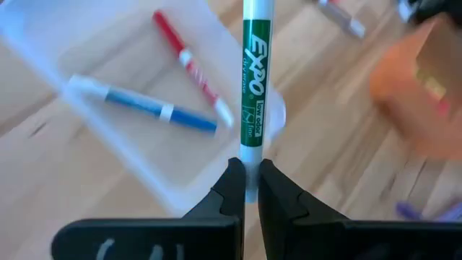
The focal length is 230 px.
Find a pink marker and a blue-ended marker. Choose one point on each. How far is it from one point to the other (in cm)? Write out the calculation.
Pink marker: pixel (182, 51), depth: about 23.2 cm
Blue-ended marker: pixel (166, 111), depth: about 22.8 cm
Gap across the image: about 6.2 cm
Depth gap = 23.2 - 22.8 = 0.4 cm
Total distance = sqrt(gap across the image^2 + depth gap^2) = sqrt(6.2^2 + 0.4^2) = 6.2 cm
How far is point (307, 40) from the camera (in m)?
0.300
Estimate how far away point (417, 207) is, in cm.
34.5
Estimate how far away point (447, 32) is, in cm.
32.1
